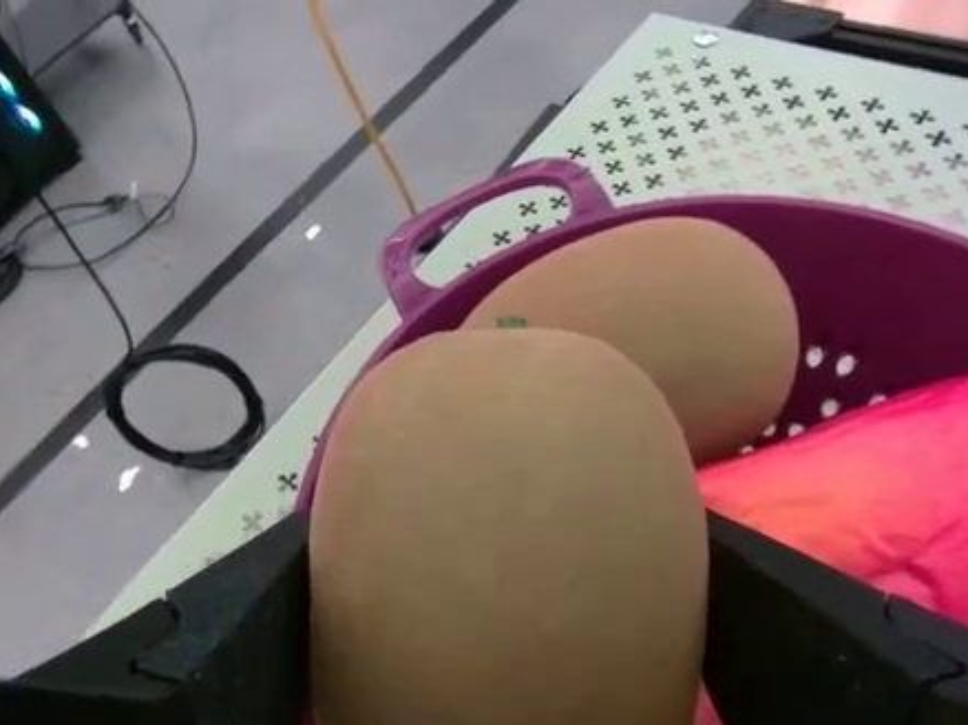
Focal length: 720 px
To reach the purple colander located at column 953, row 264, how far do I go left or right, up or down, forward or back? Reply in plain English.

That's 8.8 centimeters right, 3.5 centimeters up and 3.7 centimeters forward.

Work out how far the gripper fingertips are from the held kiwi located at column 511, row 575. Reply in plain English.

I'd put it at 3.6 centimeters.

